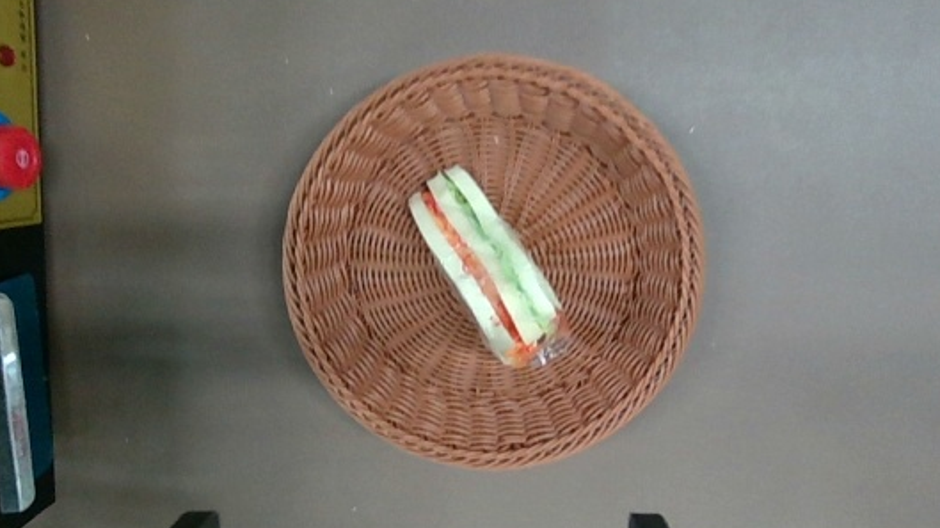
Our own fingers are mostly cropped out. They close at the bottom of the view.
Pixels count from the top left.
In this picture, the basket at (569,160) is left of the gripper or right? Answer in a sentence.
The basket at (569,160) is positioned to the gripper's right.
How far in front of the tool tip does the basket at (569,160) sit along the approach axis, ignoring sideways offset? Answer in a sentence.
The approach depth from the fingertips to the basket at (569,160) is about 362 millimetres.
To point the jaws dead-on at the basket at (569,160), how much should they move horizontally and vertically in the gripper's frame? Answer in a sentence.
To center the basket at (569,160) on the tool axis, the gripper moves 79 millimetres to the right and 97 millimetres up.
